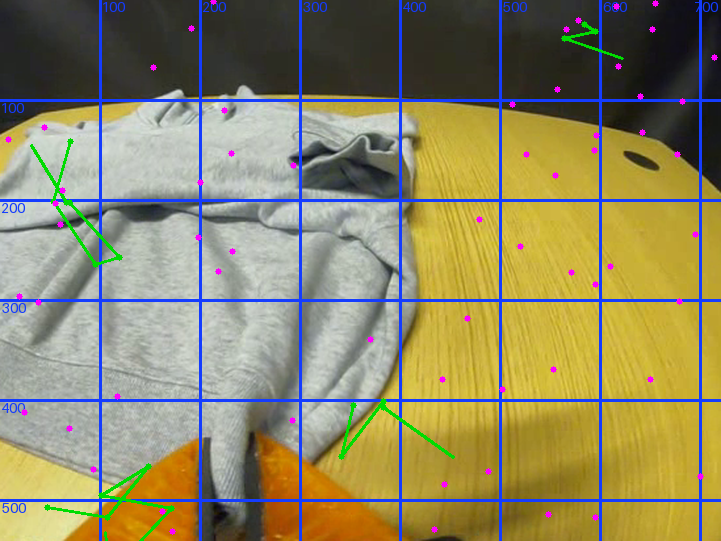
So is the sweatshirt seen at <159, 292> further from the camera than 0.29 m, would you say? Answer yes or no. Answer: No.
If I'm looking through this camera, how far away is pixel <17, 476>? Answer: 0.115 m.
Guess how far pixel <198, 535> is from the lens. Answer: 0.076 m.
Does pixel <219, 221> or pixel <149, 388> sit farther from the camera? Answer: Pixel <219, 221>.
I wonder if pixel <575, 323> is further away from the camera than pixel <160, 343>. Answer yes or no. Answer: Yes.
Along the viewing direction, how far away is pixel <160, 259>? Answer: 0.236 m.
